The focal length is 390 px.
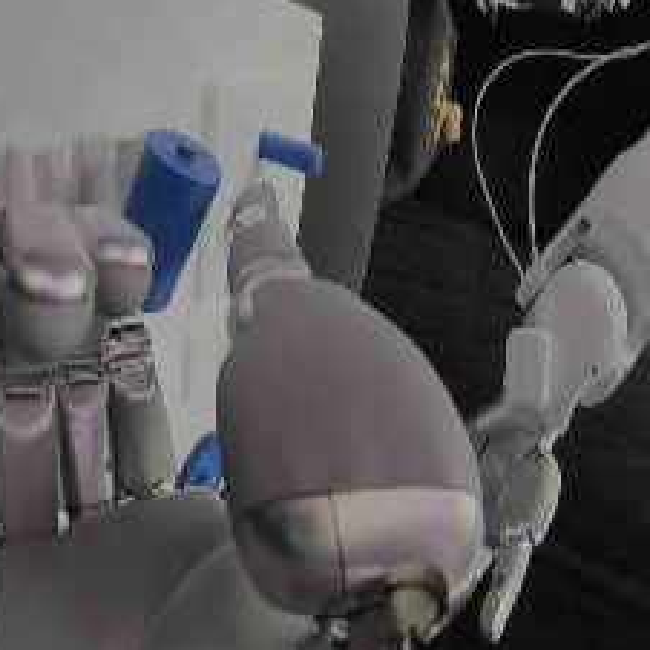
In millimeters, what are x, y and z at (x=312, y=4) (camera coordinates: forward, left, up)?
(275, -4, 204)

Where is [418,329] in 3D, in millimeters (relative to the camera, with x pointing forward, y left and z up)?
(1815, -431, -20)

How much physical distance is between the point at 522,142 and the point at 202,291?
3.343 metres

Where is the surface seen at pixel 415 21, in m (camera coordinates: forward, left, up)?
(1.312, -0.405, 0.879)

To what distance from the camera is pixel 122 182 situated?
0.145m

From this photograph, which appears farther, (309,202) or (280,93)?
(309,202)

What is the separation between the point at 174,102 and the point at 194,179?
51 mm

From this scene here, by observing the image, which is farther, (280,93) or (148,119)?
(280,93)

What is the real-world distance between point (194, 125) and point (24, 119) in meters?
0.095

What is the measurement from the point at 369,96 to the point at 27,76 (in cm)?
47.0

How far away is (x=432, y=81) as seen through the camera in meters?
1.447

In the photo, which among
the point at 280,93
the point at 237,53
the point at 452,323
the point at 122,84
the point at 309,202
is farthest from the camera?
the point at 452,323

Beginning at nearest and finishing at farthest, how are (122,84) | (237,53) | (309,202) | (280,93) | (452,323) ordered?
(122,84) < (237,53) < (280,93) < (309,202) < (452,323)

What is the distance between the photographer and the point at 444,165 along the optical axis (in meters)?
3.167

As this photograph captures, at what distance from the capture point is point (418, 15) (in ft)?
4.289

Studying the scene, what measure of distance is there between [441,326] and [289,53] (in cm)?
171.7

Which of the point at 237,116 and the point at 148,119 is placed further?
the point at 237,116

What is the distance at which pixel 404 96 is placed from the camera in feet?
4.664

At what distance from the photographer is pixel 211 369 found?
0.921ft

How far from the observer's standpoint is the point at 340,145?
1.412ft

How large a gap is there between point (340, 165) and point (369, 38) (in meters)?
0.135

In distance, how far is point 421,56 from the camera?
136.9 cm

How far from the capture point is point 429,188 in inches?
128.45
